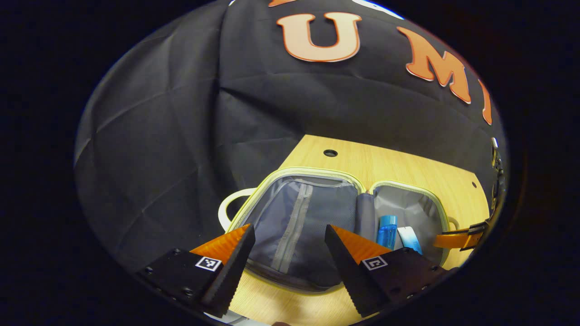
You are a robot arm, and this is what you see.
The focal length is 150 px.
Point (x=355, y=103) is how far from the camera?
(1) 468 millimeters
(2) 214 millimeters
1

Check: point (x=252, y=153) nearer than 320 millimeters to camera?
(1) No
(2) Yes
1

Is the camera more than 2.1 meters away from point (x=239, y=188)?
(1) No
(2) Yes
1

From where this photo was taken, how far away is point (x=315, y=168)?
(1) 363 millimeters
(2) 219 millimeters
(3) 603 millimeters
1

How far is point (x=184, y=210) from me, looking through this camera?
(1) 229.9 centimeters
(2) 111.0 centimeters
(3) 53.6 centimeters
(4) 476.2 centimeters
3

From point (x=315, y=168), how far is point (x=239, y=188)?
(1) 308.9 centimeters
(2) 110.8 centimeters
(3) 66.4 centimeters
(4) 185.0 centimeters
3

